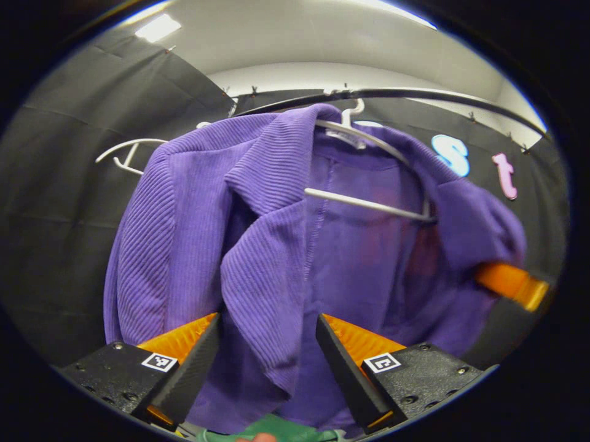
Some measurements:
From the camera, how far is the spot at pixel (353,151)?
Roughly 23 cm.

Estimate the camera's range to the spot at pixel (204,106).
Close to 78 cm.

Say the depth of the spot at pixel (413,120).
I'd estimate 69 cm.

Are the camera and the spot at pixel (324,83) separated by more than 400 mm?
Yes.

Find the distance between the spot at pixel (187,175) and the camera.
Roughly 16 cm.

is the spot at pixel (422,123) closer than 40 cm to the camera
No.

